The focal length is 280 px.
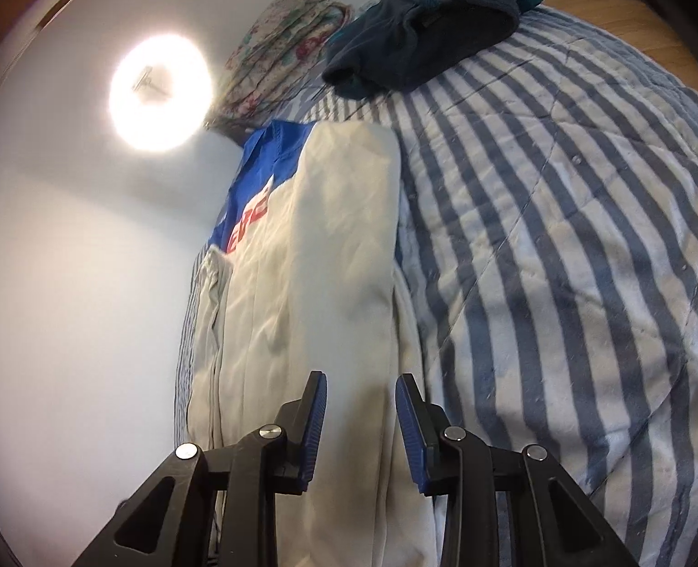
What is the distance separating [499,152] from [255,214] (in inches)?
14.58

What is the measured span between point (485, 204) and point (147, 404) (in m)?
0.851

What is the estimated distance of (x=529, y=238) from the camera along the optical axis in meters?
0.113

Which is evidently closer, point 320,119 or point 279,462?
point 279,462

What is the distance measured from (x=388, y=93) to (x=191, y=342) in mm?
586

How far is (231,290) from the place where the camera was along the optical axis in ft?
1.291

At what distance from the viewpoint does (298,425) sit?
0.081 m

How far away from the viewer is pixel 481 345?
120 millimetres

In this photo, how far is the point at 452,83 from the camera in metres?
0.181

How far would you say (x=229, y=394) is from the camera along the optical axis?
0.987ft

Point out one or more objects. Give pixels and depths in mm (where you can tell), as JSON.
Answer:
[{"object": "dark navy garment", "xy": [422, 39]}, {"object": "blue-and-white striped quilt", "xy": [559, 244], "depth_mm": 100}, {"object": "floral cloth", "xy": [285, 48]}]

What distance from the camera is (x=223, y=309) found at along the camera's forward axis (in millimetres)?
397

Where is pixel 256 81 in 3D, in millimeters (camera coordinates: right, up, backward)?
(-367, 807, -862)

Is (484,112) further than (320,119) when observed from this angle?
No

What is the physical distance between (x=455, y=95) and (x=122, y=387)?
89.2cm

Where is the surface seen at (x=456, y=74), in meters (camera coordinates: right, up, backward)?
(0.090, 0.181, -0.179)

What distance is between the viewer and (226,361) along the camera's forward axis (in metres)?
0.336

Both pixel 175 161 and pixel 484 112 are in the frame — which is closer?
pixel 484 112
